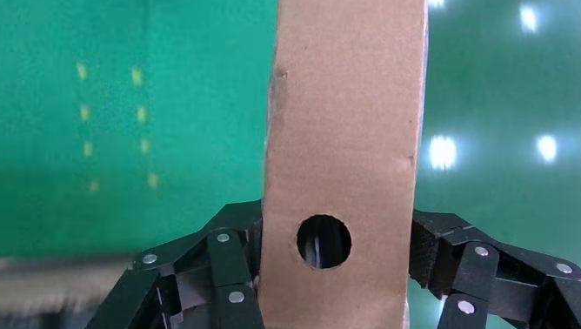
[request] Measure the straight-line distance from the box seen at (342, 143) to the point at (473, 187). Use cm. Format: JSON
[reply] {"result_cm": 67.5}
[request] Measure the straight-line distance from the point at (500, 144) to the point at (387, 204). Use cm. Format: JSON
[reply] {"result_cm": 72.9}
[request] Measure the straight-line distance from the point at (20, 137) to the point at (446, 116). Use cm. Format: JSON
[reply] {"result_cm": 67.3}
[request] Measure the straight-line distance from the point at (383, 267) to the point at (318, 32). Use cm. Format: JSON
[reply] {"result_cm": 7.9}
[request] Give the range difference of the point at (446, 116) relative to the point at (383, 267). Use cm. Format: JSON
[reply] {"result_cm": 58.3}
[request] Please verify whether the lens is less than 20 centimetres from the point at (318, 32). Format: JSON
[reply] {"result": true}
